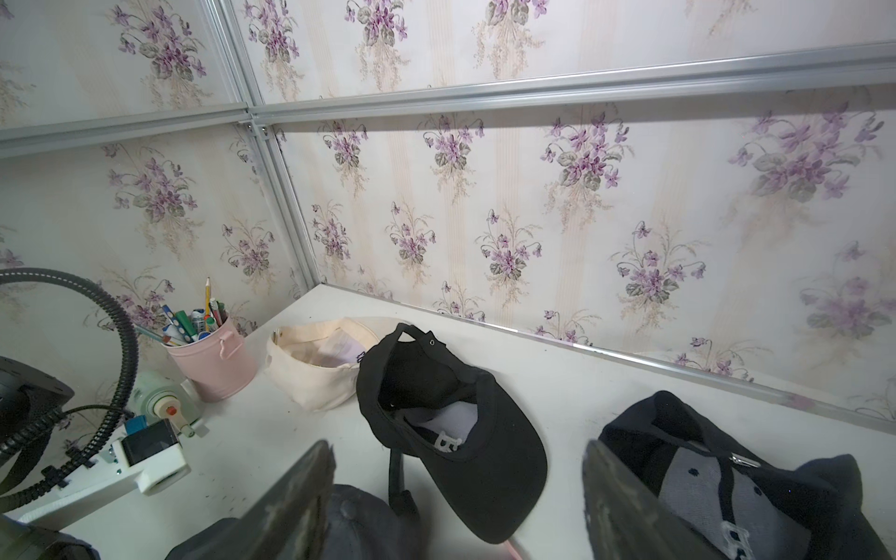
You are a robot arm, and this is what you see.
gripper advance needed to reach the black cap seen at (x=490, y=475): 7 in
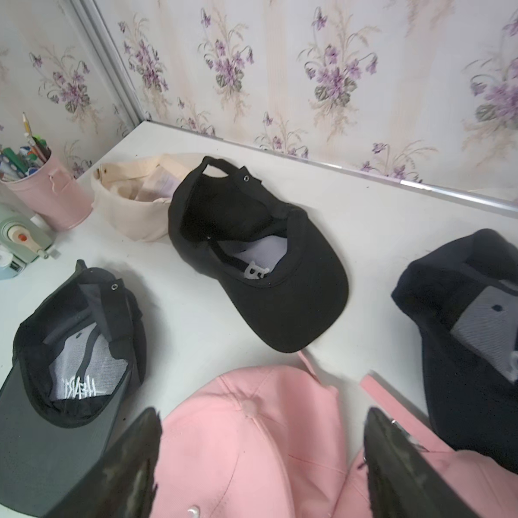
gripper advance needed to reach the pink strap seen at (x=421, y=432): 5 in
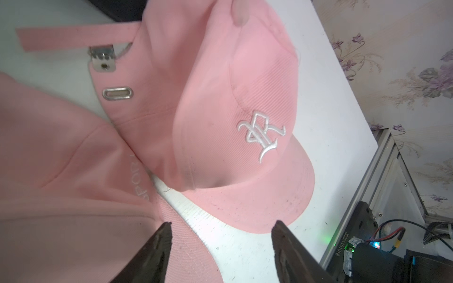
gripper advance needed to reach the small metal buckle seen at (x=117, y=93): 4 in
